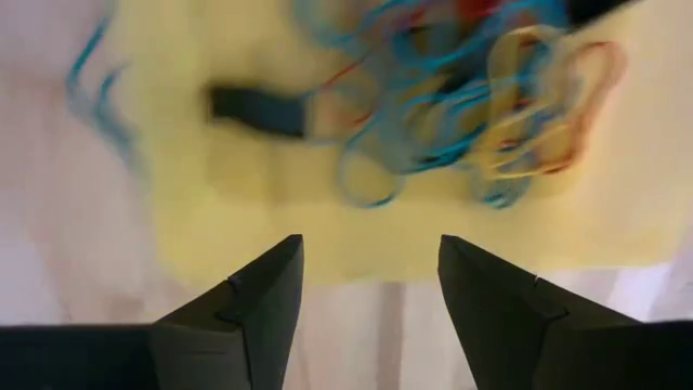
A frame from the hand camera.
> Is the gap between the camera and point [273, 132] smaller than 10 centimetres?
no
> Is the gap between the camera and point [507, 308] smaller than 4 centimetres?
no
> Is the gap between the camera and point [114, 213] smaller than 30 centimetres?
yes
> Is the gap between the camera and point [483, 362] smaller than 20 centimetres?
yes
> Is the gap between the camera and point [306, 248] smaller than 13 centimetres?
no
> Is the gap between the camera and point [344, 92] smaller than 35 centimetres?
yes
